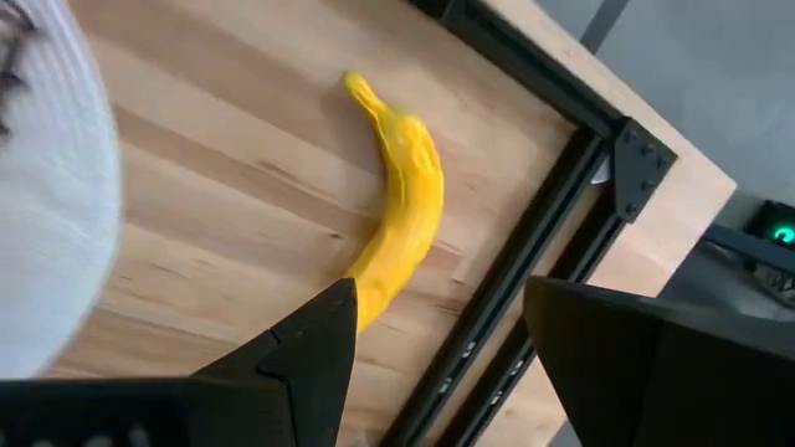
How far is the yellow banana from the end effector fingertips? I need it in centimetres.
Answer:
13.9 cm
